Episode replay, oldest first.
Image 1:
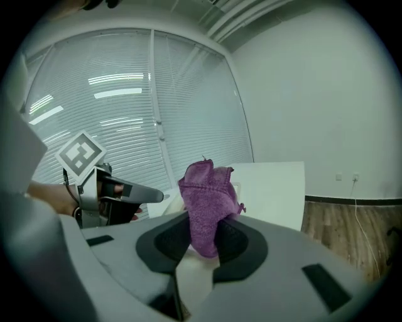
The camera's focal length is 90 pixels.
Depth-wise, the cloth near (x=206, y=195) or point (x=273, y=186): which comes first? the cloth near (x=206, y=195)
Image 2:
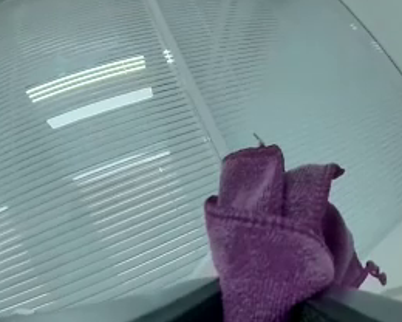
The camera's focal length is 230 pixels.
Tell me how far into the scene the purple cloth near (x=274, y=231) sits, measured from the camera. 3.5 inches
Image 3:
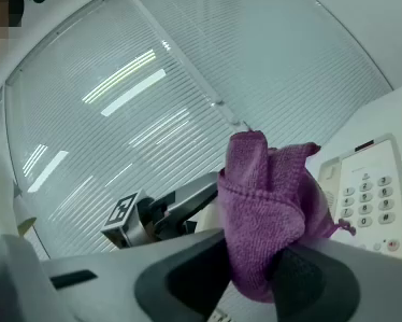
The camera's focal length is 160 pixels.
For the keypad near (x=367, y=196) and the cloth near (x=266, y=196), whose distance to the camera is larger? the keypad
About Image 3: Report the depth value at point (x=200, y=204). 7.5 inches
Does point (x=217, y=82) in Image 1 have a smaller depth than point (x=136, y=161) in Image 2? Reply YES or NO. NO
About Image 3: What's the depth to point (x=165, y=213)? 8.0 inches
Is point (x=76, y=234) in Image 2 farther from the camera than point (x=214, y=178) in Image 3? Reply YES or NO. YES
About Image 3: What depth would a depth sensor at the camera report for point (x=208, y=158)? 25.0 inches
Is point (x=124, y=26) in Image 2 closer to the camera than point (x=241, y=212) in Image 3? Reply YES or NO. NO
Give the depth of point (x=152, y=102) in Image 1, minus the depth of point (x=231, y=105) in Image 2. -8.2 inches
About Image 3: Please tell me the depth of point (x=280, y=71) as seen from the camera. 25.2 inches
